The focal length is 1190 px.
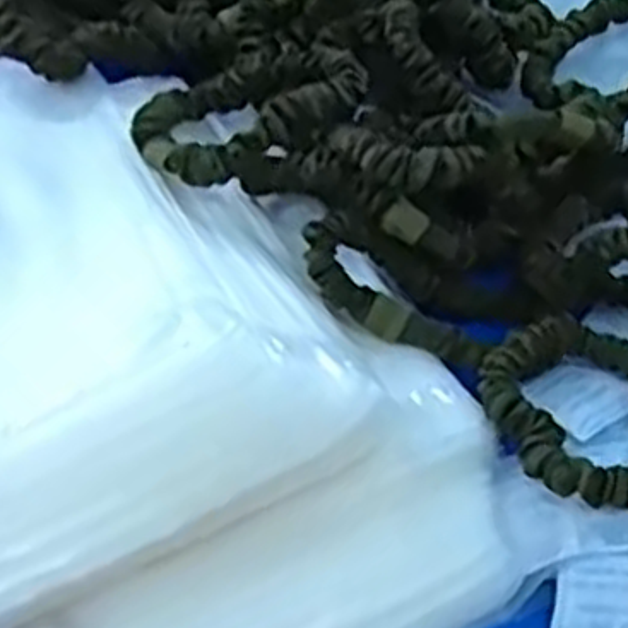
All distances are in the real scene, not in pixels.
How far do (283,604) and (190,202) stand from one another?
5.90 inches

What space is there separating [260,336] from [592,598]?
129mm

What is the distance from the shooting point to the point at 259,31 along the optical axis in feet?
1.52

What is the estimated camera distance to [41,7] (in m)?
0.50

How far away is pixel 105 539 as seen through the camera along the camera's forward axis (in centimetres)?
34.8

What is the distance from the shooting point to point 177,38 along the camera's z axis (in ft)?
1.58

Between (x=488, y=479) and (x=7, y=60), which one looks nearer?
(x=488, y=479)

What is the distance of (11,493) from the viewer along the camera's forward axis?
352 millimetres

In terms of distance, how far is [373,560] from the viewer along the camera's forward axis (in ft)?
1.19

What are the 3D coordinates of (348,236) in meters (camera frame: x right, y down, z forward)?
(0.012, -0.026, 0.406)

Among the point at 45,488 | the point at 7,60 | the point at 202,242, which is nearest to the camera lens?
the point at 45,488

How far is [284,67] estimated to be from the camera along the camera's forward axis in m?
0.45

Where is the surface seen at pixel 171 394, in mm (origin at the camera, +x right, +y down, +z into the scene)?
(-41, 24, 364)

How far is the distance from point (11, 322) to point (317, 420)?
10.6 centimetres

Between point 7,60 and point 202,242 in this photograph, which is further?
point 7,60

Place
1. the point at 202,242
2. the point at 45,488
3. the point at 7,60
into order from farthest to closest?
the point at 7,60 > the point at 202,242 > the point at 45,488

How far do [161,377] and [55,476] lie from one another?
0.137 feet

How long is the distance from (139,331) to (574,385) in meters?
0.14

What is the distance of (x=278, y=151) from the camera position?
421 mm

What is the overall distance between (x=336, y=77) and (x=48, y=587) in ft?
0.64

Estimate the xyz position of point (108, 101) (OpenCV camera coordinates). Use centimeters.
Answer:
(-7.4, -7.8, 46.6)

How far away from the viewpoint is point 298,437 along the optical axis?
36.0 cm
